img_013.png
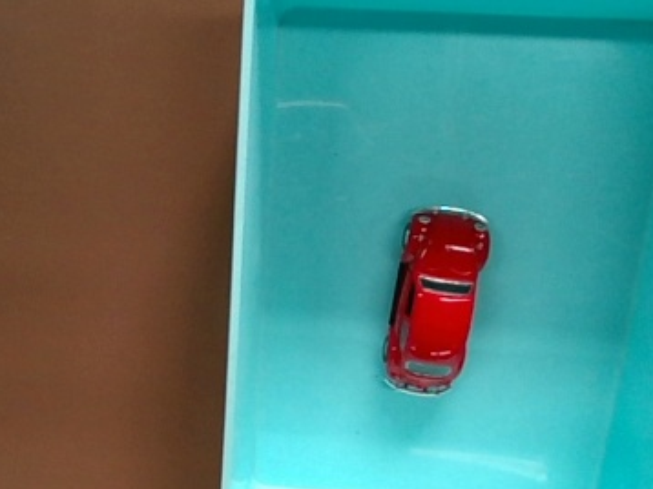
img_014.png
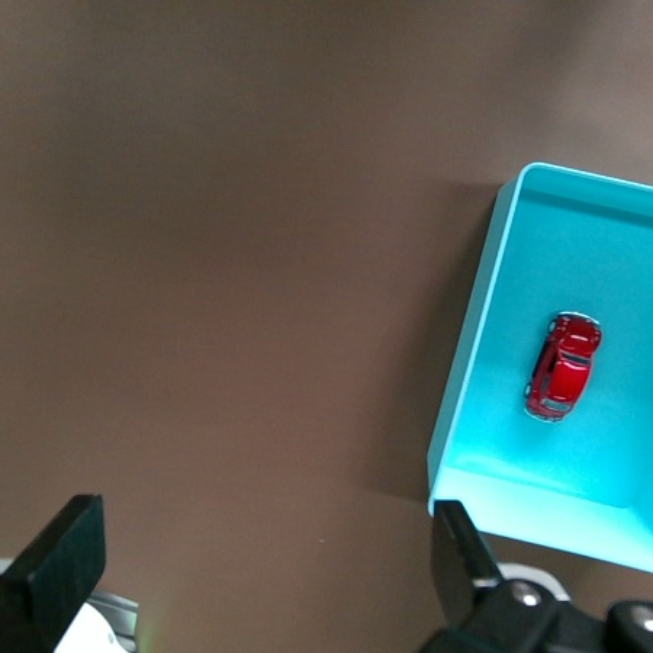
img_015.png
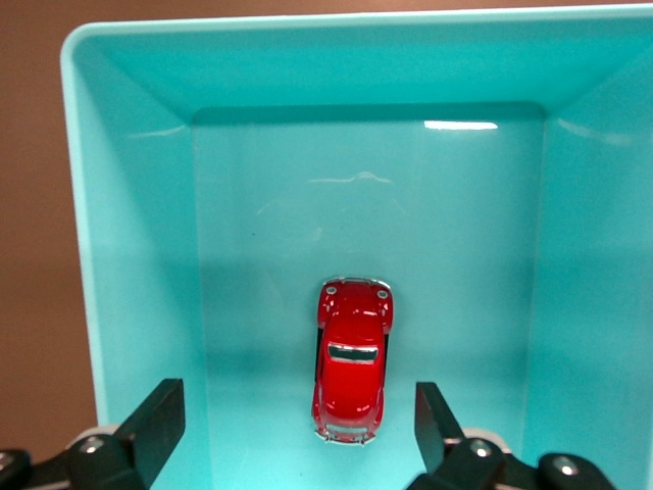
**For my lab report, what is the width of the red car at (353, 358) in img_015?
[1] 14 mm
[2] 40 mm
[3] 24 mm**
2

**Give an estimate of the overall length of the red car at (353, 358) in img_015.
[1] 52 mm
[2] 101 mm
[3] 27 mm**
2

